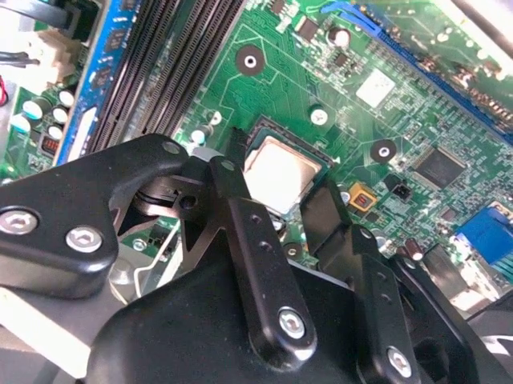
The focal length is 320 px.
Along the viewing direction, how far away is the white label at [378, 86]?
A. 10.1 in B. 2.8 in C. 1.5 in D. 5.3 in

D

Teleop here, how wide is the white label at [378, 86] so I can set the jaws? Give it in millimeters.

11 mm

